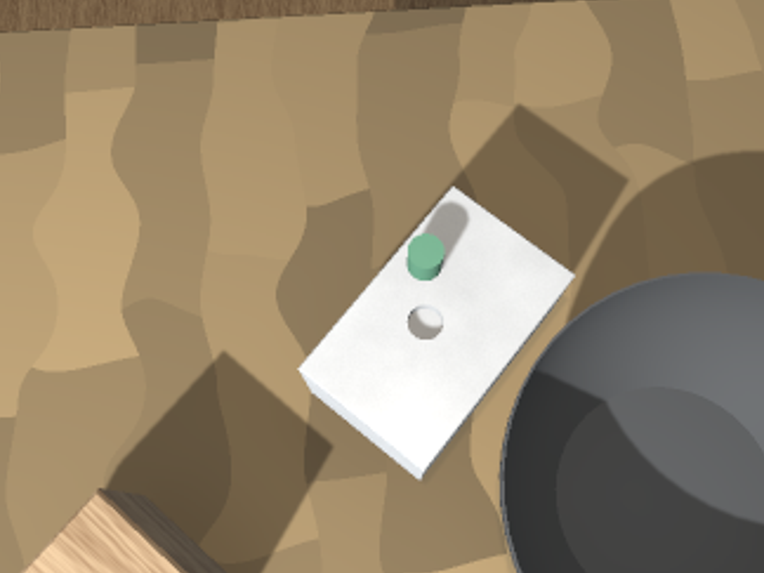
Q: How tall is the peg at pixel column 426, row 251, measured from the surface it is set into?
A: About 1.6 cm
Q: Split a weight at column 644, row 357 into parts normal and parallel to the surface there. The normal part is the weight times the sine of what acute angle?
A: About 36°
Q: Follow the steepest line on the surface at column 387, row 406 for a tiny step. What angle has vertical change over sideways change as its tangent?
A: About 0°
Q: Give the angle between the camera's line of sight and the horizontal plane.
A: About 73°
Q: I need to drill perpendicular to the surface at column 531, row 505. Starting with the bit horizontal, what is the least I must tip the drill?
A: About 34°
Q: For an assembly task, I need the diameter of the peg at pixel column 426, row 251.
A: About 1.4 cm
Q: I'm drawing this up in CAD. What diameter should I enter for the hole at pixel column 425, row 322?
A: About 1.4 cm
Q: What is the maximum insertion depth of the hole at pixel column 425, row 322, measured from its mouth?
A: About 0.6 cm
